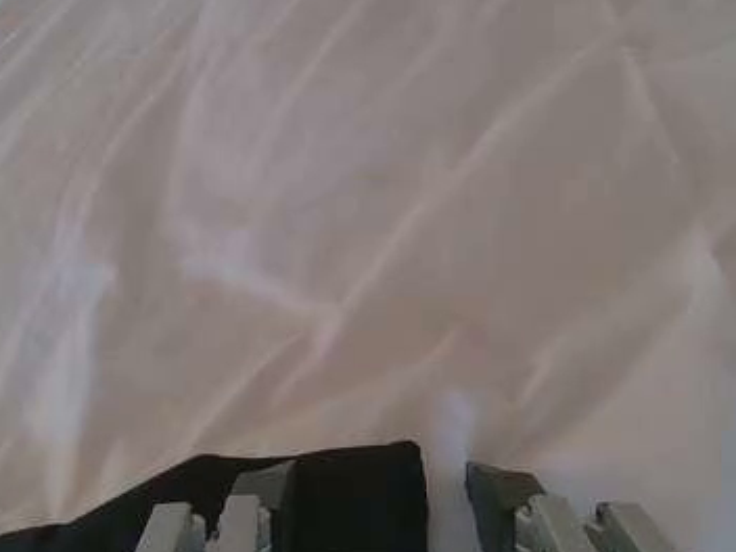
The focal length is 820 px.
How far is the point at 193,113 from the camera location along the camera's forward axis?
49.7 cm

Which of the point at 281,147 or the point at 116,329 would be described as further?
the point at 281,147

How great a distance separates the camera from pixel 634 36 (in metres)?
0.339

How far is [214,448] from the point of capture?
288mm

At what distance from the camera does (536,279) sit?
272 millimetres

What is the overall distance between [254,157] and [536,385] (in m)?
0.239

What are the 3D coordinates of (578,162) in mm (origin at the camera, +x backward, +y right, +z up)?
(-303, 77, 41)

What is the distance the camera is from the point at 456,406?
244mm

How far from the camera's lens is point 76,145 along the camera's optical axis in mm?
548

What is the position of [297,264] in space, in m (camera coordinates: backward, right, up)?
(-0.348, -0.030, 0.005)

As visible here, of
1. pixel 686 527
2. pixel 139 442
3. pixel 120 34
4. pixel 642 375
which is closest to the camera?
pixel 686 527

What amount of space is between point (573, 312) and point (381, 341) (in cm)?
6.9

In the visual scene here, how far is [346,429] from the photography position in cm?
25.8

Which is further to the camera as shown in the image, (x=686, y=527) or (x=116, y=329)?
(x=116, y=329)

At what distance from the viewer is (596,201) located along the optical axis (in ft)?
0.931

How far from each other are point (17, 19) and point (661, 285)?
879 millimetres

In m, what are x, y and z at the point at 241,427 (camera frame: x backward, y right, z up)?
(-0.289, -0.045, -0.054)

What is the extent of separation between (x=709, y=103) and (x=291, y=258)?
0.566ft

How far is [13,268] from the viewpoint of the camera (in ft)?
1.535

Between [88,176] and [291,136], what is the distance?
0.511 feet

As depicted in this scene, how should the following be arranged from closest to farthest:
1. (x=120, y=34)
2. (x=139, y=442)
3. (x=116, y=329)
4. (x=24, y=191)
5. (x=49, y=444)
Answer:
(x=139, y=442) < (x=49, y=444) < (x=116, y=329) < (x=24, y=191) < (x=120, y=34)

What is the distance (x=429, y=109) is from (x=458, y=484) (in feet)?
0.679

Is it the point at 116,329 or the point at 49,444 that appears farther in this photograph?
the point at 116,329
